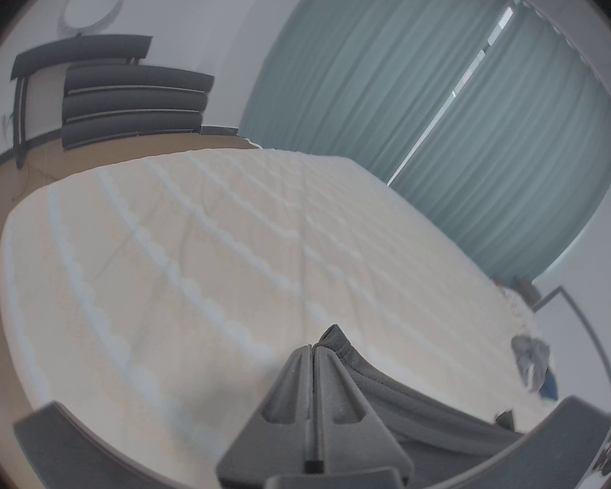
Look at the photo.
<question>Depth to the surface at (405,102), please. Report lengths in mm. Number only.</question>
<answer>1112</answer>
<question>which one closer to camera, the surface at (372,215) or the surface at (238,308)?</question>
<answer>surface at (238,308)</answer>
<question>how far away is the surface at (277,187) from the camera in this shot
Report lengths in mm. Number only.</question>
<answer>365</answer>
<question>Does the surface at (323,174) appear closer to the camera than the surface at (262,393) in this picture?</question>
<answer>nope</answer>
<question>Can you measure the surface at (323,174) to the surface at (277,187), in mm? Number only.</question>
<answer>289</answer>
<question>How far does the camera sit from the surface at (454,395), in mm? Number only.</question>
<answer>176</answer>
